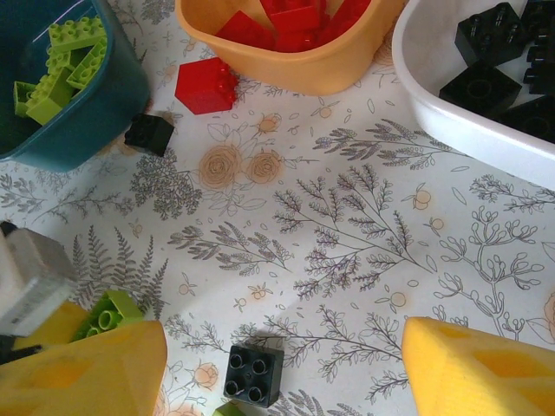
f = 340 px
range the black brick near (254, 374) to the spot at (323, 270) - 81 mm
point-to-point distance the spot at (197, 324)–the spot at (286, 296) - 74 mm
lens-to-spot at (346, 237) distance - 236 mm
depth diff the spot at (256, 99) - the black brick near (254, 374) - 79 mm
the spot at (344, 333) depth value - 219 mm
the spot at (286, 296) or the spot at (515, 167) nearer camera - the spot at (515, 167)
the spot at (197, 324) range from camera - 256 mm
camera range to the spot at (323, 270) - 235 mm
